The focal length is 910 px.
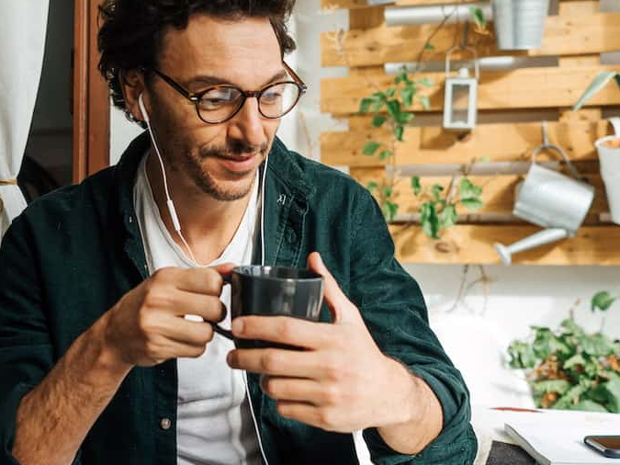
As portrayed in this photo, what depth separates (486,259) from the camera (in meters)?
2.68

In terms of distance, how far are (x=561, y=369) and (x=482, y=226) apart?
47cm

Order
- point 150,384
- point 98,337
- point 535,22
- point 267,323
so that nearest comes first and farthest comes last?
point 267,323, point 98,337, point 150,384, point 535,22

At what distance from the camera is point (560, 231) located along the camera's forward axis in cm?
253

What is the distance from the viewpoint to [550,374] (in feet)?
8.50

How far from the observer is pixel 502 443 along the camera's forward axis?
4.15 feet

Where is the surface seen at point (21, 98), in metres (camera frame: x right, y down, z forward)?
(-0.64, -0.30, 2.04)

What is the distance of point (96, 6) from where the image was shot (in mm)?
2288

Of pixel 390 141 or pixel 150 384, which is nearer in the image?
pixel 150 384

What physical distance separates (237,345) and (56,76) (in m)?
1.57

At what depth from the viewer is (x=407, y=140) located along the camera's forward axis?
2748mm

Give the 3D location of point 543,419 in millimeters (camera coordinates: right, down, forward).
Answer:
(343, 275, 1337)

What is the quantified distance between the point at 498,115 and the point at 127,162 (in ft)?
5.10

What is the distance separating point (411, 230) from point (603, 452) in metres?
1.62

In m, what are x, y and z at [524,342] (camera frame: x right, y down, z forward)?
(0.63, 0.32, 2.69)

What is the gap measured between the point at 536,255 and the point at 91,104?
51.2 inches

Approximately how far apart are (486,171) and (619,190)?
0.44 metres

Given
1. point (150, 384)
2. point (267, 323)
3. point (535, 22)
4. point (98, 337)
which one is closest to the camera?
point (267, 323)

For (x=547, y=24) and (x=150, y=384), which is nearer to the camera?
(x=150, y=384)

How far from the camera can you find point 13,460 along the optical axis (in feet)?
3.78

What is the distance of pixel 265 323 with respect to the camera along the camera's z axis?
0.88 metres

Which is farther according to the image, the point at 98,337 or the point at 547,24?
the point at 547,24

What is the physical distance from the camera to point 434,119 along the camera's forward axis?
2795 mm
